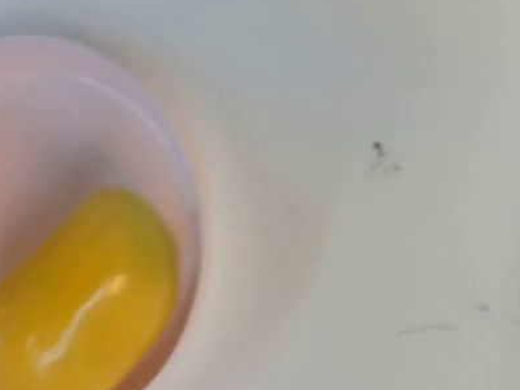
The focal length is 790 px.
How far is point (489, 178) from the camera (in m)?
0.316
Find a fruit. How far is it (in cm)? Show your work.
Location: (67, 324)
Edge pixels: (24, 264), (127, 372)
Span in the image = √((127 - 24)² + (372 - 264)²) = 149 px
True span ≈ 6.2 cm
Depth = focal length × true span / span in the image = 790 × 6.2 / 149 = 32.9 cm
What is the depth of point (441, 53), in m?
0.317
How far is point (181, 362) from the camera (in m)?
0.357
